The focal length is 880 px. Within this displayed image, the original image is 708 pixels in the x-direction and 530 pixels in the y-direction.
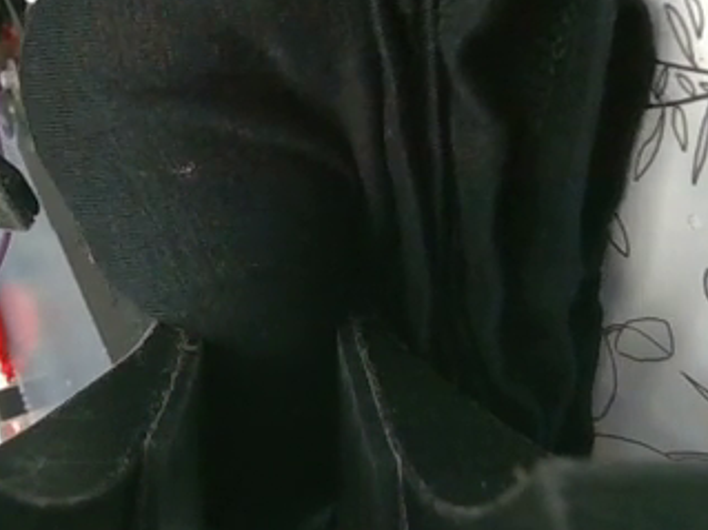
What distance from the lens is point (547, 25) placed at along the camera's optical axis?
10.0 centimetres

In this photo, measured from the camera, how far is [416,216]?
110 millimetres

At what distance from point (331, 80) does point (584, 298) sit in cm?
4.3

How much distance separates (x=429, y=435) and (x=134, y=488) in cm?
3.0

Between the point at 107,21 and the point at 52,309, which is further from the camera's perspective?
the point at 52,309

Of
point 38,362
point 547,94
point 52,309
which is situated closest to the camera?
point 547,94

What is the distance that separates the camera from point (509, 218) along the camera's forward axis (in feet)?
0.359

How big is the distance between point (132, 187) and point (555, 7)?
5.8 centimetres

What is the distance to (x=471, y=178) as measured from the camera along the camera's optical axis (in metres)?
0.107

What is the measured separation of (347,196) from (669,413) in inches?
1.91

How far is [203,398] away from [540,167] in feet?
0.160

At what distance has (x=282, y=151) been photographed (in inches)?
4.29

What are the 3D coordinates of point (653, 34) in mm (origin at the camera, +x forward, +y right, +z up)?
(98, 33, 26)

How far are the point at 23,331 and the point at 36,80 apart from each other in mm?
560

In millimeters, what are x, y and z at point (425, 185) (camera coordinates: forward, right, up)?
(110, 9, 10)

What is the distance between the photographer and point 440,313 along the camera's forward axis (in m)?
0.115

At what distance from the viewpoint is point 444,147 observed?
10.9 cm

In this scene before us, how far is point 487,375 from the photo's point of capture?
0.383 ft

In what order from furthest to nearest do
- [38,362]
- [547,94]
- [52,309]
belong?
1. [38,362]
2. [52,309]
3. [547,94]

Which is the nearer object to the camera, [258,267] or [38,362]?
[258,267]

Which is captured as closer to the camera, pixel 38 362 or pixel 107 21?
pixel 107 21

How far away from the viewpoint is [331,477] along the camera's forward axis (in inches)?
4.83

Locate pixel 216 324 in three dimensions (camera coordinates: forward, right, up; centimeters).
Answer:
(11.3, -1.8, -0.8)
